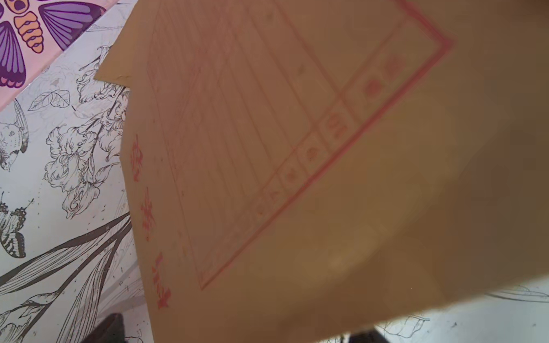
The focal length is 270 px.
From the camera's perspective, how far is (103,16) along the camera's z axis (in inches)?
16.25

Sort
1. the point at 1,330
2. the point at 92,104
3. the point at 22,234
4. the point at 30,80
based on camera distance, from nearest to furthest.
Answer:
the point at 1,330 < the point at 22,234 < the point at 92,104 < the point at 30,80

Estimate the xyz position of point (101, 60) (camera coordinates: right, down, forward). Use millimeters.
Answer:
(-259, -156, 380)

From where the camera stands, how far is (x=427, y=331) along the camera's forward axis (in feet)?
0.870

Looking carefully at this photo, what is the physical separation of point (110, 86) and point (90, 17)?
0.559 ft

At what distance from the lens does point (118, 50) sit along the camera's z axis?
37.9 centimetres

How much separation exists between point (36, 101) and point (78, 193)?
0.168 m

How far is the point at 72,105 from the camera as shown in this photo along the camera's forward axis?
1.155 feet

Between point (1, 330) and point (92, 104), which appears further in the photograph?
point (92, 104)

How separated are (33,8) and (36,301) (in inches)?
14.97

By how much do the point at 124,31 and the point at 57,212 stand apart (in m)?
0.265

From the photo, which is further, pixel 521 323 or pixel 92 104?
pixel 92 104

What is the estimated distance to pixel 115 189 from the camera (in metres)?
0.308

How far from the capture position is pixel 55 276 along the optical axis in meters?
0.271

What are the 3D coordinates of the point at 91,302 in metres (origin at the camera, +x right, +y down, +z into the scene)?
(-0.193, 0.129, 0.263)

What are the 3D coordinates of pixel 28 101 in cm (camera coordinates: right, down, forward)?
(-35.8, -9.5, 35.5)

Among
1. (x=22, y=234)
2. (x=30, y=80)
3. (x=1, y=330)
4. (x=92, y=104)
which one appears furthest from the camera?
(x=30, y=80)

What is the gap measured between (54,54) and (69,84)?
96mm

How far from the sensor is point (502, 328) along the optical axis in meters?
0.267

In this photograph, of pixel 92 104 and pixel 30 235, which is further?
pixel 92 104

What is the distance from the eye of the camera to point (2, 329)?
0.821 feet

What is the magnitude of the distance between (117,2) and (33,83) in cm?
18.8

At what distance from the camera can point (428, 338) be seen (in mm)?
263
